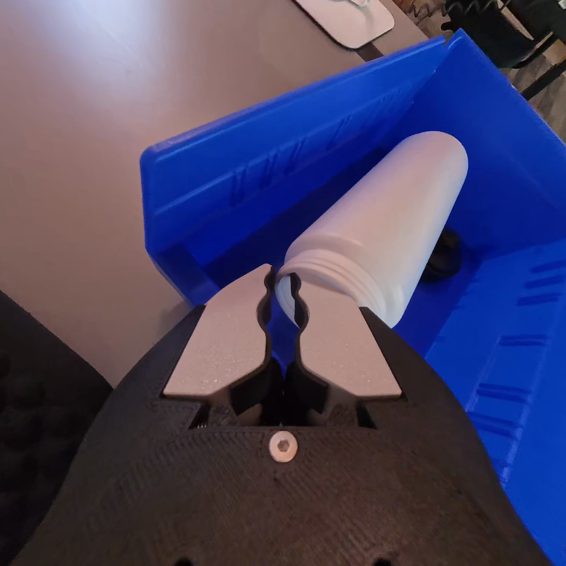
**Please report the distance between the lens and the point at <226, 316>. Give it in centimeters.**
It's about 9.0cm away.

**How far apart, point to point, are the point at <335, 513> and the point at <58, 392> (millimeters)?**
approx 145mm

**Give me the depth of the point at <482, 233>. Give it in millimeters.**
I'd say 262mm.

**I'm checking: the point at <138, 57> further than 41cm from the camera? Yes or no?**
No.

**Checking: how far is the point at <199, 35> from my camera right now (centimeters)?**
24.3cm.

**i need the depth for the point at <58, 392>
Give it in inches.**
4.7in, roughly.

